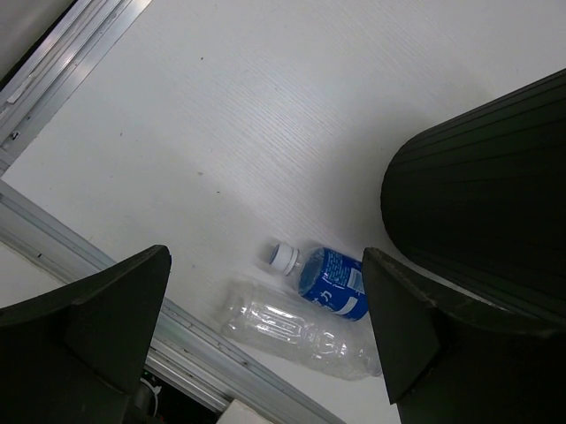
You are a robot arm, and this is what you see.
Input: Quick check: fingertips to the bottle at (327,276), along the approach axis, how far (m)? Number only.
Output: 0.096
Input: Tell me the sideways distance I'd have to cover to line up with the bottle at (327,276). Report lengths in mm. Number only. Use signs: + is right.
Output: 57
